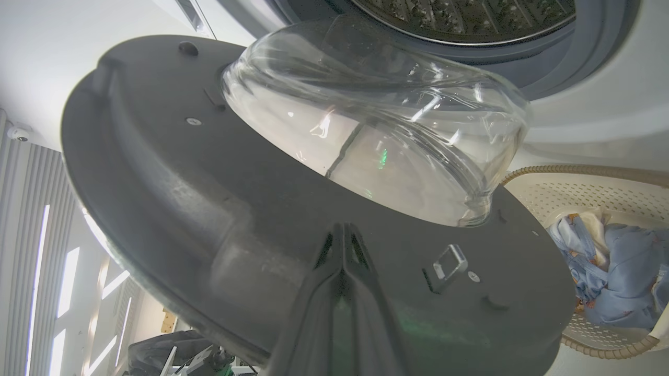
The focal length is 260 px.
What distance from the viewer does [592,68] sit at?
0.214 metres

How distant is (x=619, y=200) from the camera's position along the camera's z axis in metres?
0.348

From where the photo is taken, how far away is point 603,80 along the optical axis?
225 mm

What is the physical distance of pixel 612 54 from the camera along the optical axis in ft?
0.622

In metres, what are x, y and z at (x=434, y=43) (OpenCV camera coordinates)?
(0.138, -0.200, 0.353)

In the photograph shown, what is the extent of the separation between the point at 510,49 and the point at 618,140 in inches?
6.83

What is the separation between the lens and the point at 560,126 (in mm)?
332

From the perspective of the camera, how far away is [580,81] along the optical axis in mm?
242

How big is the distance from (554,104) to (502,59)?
83 mm

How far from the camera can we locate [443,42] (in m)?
0.349

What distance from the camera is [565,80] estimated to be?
0.822 feet

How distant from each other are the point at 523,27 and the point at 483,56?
4.9 cm

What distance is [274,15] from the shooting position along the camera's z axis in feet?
1.003

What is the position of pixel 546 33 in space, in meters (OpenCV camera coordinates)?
(0.228, -0.166, 0.266)

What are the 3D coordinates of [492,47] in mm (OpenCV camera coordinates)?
(199, -177, 319)
